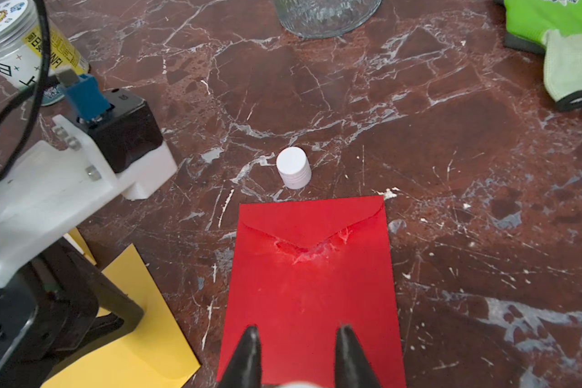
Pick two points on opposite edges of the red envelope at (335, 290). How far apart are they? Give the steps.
Real size ≈ 10.9 cm
Edge pixels: (230, 284), (395, 294)
Size in the image = √((395 - 230)² + (294 - 284)²) = 165 px
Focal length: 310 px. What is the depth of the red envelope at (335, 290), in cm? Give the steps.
Depth = focal length · real size / size in the image = 310 · 10.9 / 165 = 20.5 cm
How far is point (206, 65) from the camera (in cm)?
35.4
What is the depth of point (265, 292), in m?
0.204
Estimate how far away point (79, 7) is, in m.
0.517
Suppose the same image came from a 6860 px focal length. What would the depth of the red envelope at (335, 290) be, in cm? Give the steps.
Depth = focal length · real size / size in the image = 6860 · 10.9 / 165 = 453.2 cm
